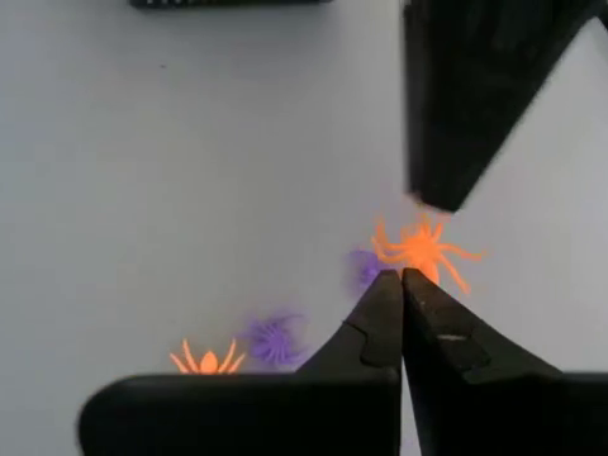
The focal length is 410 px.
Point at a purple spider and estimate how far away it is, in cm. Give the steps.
Pixel: (271, 340)
Opposite edges: (247, 341), (294, 341)
Apparent size = 294 - 247 = 47 px
Real size ≈ 2.1 cm
Depth = focal length × real size / apparent size = 410 × 2.1 / 47 = 18.3 cm
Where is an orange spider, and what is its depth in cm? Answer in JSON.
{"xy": [419, 248], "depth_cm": 23.3}
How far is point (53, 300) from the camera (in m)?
0.154
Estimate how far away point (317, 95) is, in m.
0.244
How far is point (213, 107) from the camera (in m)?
0.212
